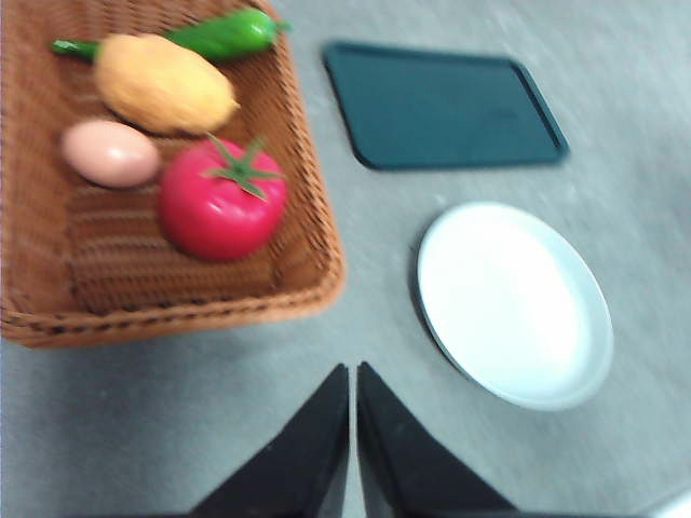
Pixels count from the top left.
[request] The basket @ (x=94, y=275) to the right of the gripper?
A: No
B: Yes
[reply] A
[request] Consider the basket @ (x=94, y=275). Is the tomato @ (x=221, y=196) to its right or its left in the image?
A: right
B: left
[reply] A
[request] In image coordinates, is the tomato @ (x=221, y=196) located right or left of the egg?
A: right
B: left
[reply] A
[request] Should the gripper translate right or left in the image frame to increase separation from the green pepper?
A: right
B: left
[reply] A
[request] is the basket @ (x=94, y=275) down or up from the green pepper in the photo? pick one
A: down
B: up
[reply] A
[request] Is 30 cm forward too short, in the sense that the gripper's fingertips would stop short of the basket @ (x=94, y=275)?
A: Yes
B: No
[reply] B
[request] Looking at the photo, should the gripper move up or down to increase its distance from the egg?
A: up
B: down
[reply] B
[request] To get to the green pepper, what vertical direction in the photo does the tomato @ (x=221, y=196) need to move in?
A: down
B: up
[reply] B
